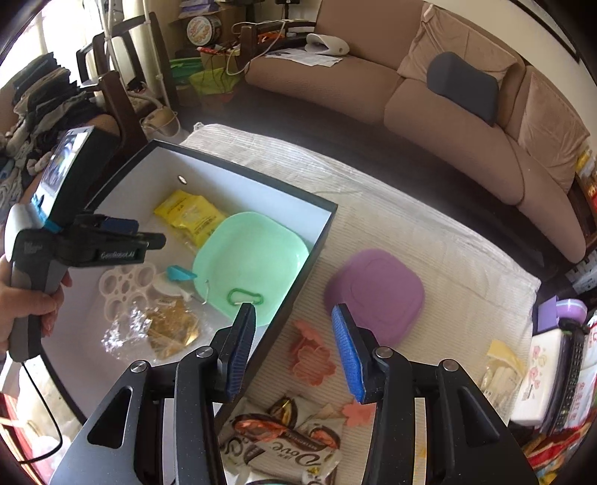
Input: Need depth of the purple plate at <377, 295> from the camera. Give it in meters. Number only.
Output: 0.26
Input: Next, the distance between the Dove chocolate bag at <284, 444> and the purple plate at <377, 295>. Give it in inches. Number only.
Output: 8
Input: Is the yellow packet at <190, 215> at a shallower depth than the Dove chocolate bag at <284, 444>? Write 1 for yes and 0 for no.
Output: 0
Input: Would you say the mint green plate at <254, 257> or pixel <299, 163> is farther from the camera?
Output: pixel <299, 163>
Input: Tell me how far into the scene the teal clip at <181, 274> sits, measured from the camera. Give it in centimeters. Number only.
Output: 25
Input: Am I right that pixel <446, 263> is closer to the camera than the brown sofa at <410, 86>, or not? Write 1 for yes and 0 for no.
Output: 1
